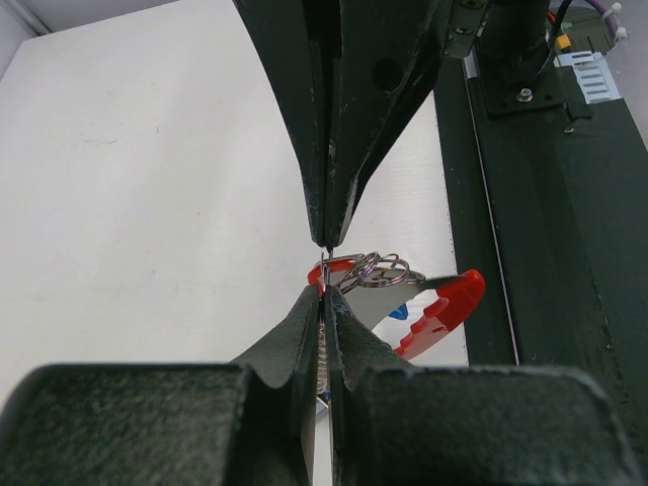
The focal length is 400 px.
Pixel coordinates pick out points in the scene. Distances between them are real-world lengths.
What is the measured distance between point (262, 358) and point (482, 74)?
0.43 m

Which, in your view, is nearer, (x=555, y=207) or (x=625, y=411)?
(x=625, y=411)

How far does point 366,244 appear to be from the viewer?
36.4cm

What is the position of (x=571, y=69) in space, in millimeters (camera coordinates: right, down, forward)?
(246, -180, 393)

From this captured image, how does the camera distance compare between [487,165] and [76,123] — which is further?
[76,123]

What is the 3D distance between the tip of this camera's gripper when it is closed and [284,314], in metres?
0.21

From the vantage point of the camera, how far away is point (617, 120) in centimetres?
35.6

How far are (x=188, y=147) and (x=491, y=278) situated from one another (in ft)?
1.21

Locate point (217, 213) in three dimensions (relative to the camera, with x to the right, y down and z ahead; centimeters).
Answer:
(-11.6, -3.9, 42.2)

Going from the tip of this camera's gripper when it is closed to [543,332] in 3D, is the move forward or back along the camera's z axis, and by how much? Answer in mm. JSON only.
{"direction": "forward", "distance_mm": 146}

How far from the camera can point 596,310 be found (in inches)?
11.49

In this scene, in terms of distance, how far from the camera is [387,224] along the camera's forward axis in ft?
1.21

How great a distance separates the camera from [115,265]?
42.4 cm

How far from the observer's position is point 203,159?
1.521 ft

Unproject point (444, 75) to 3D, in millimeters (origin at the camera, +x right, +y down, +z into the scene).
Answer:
(131, -192, 435)

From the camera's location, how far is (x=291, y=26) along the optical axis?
95mm

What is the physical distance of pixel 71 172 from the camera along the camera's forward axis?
0.51 m

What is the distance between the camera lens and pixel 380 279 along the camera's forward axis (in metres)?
0.17

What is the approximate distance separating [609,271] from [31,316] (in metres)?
0.55

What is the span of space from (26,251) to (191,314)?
0.25m

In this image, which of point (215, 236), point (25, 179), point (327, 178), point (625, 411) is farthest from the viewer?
point (25, 179)

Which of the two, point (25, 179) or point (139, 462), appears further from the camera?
point (25, 179)

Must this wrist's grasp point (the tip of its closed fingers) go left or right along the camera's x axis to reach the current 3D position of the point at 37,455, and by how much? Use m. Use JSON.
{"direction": "left", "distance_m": 0.020}

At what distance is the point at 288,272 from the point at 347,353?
0.29 meters

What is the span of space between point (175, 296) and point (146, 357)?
0.06 metres

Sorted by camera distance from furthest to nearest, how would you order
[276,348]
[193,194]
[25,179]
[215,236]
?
[25,179]
[193,194]
[215,236]
[276,348]

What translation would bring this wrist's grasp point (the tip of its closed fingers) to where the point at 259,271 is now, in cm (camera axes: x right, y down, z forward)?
(-6.1, 0.4, 22.9)
